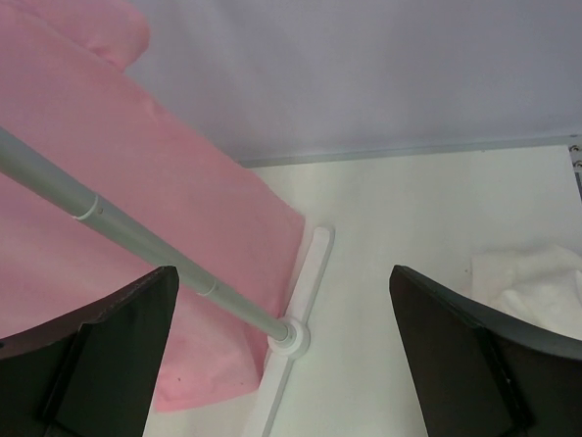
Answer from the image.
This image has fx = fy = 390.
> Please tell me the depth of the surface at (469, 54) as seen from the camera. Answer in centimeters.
From the viewpoint of this photo, the surface at (469, 54) is 51.1 centimeters away.
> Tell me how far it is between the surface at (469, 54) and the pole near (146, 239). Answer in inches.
The distance of the surface at (469, 54) from the pole near (146, 239) is about 18.7 inches.
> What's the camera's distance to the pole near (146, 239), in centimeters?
The camera is separated from the pole near (146, 239) by 28.5 centimeters.
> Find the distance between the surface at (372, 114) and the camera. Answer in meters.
The estimated depth of the surface at (372, 114) from the camera is 0.633 meters.
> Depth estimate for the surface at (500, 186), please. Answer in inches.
The surface at (500, 186) is at a depth of 23.8 inches.
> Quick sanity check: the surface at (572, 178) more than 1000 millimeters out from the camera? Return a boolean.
False
